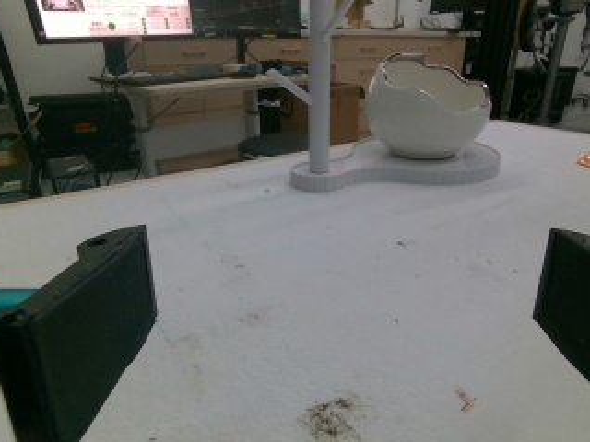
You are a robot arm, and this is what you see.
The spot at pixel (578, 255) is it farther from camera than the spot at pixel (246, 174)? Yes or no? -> No.
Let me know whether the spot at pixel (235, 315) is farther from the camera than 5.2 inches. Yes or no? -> Yes.
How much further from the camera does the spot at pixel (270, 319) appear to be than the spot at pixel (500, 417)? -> 2.4 inches.
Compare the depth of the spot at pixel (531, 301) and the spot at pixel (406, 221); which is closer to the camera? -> The spot at pixel (531, 301).
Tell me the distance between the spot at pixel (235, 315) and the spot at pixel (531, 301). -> 6.5 inches.
